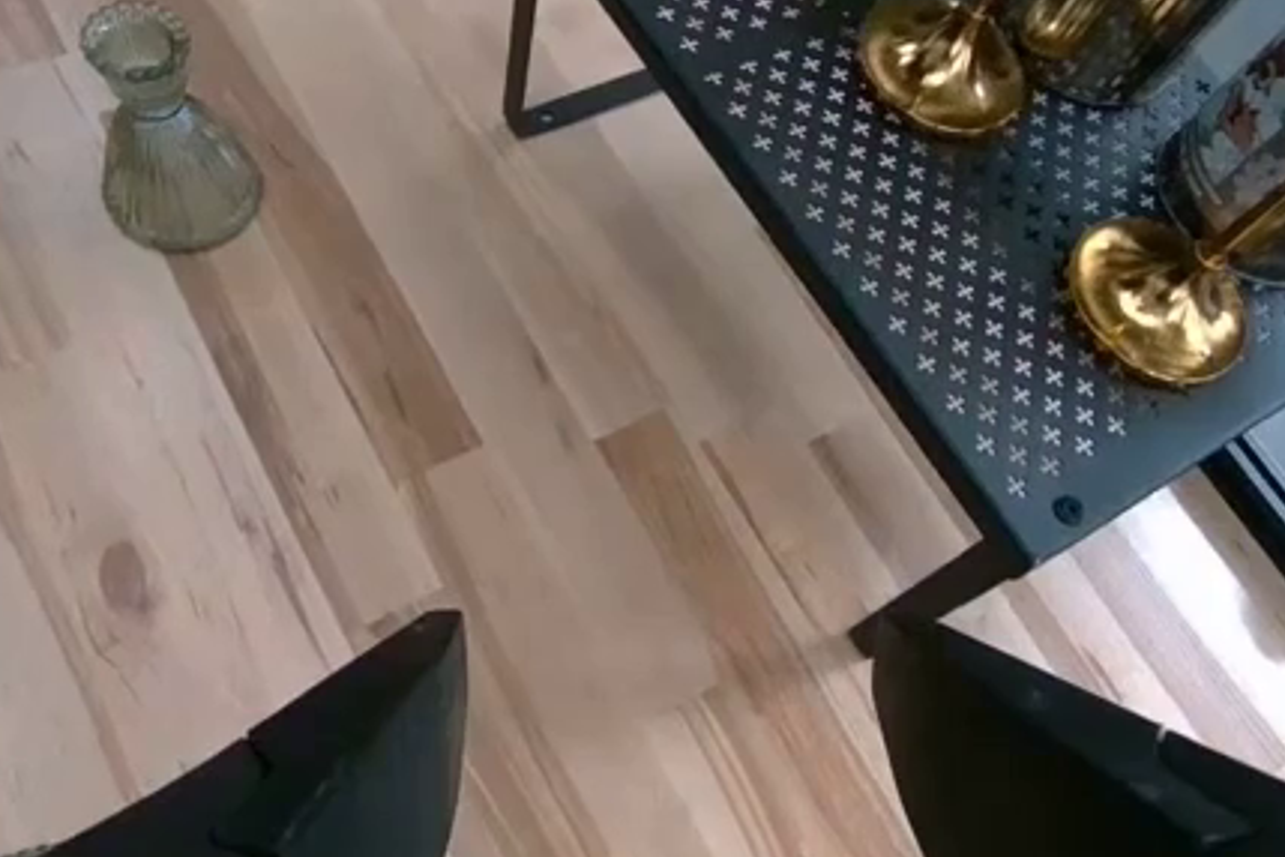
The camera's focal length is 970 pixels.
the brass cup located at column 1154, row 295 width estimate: 66 mm
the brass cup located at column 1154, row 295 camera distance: 333 mm
